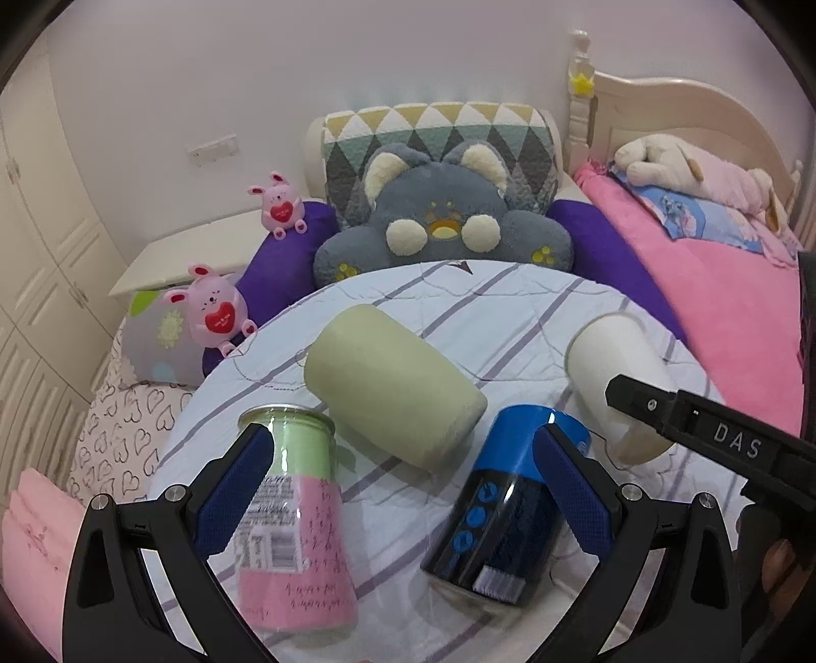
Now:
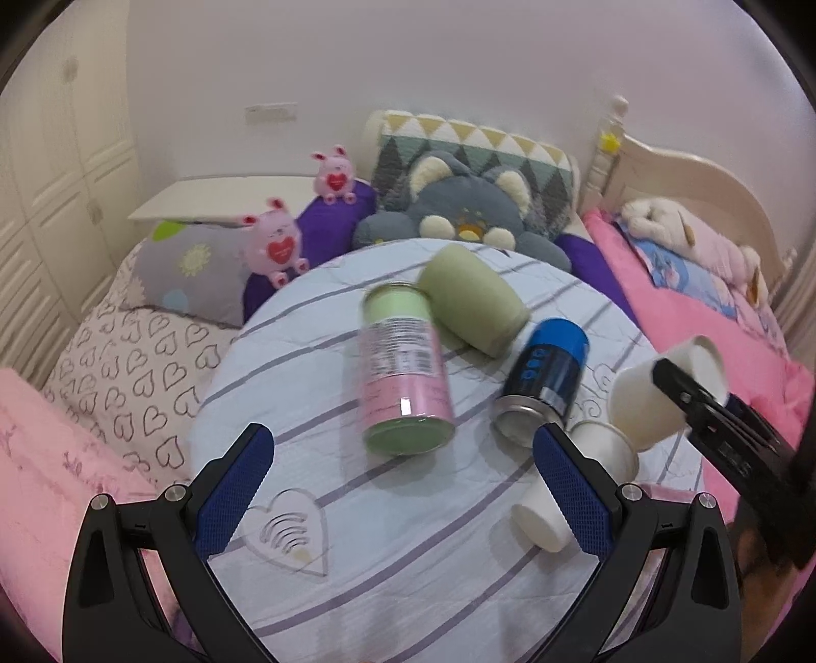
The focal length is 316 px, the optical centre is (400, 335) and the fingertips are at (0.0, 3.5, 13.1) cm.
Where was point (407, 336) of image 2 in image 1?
[261, 511]
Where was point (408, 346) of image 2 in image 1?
[262, 528]
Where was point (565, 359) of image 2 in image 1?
[527, 498]
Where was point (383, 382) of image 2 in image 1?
[241, 575]
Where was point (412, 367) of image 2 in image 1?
[266, 563]
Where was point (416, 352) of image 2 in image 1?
[272, 537]
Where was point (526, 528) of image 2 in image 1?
out of view
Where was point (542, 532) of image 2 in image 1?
out of view
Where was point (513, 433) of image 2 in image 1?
[459, 597]
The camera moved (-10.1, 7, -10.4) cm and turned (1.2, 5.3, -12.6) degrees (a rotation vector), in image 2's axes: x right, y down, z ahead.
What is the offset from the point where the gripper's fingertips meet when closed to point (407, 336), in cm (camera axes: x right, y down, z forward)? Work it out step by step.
In image 1: (261, 511)
Lens distortion: too large to triangulate
Depth by eye ≈ 22.0 cm
Right of the camera = (x − centre x) × depth / focal length = (407 − 400) × 22.0 / 316 = 0.5 cm
Down from the camera = (y − centre y) × depth / focal length = (336 − 335) × 22.0 / 316 = 0.1 cm
From the fingertips = (right, down, depth) − fingertips = (0.5, 0.1, 22.0) − (0.0, 3.5, 13.1) = (0.5, -3.4, 8.9) cm
Between the fingers? no
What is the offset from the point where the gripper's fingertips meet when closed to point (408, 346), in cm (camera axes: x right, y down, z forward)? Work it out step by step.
In image 1: (262, 528)
Lens distortion: too large to triangulate
Depth by eye ≈ 21.5 cm
Right of the camera = (x − centre x) × depth / focal length = (408 − 400) × 21.5 / 316 = 0.5 cm
Down from the camera = (y − centre y) × depth / focal length = (346 − 335) × 21.5 / 316 = 0.7 cm
From the fingertips = (right, down, depth) − fingertips = (0.5, 0.7, 21.5) − (0.0, 3.5, 13.1) = (0.5, -2.8, 8.4) cm
Between the fingers? no
